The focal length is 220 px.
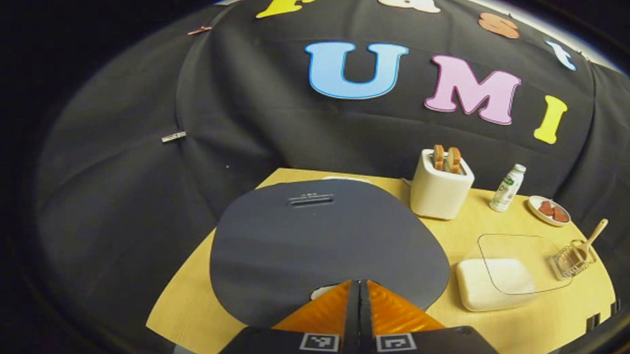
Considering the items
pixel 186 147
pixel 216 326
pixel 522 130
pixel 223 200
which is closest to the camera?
pixel 216 326

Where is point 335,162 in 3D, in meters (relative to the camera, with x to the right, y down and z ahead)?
(0.075, -0.062, 0.822)

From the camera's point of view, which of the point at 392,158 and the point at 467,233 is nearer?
the point at 467,233

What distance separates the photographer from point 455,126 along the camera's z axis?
0.626 metres

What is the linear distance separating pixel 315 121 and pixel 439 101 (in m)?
0.440

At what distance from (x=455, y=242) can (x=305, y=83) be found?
2.342ft

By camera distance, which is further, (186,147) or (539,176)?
(186,147)

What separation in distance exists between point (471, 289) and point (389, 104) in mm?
652

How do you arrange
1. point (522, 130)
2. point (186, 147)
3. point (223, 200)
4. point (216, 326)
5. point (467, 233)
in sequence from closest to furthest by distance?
1. point (216, 326)
2. point (467, 233)
3. point (522, 130)
4. point (186, 147)
5. point (223, 200)

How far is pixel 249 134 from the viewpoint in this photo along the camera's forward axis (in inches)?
33.51

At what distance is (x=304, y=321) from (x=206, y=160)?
39.49 inches

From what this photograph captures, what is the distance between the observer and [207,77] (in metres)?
0.712

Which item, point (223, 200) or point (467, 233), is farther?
point (223, 200)

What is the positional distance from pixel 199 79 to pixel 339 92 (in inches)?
22.86

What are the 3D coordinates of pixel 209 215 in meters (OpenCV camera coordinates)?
(-0.604, 0.223, 1.109)

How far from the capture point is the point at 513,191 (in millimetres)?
450

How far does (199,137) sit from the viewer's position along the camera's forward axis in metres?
0.868

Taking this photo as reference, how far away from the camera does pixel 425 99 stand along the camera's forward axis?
0.622 m

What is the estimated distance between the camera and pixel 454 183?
0.430m

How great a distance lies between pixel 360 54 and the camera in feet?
1.956

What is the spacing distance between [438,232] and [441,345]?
47.7 cm

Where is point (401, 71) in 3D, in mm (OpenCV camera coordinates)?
(255, -408, 594)

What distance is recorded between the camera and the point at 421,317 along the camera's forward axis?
0.236ft
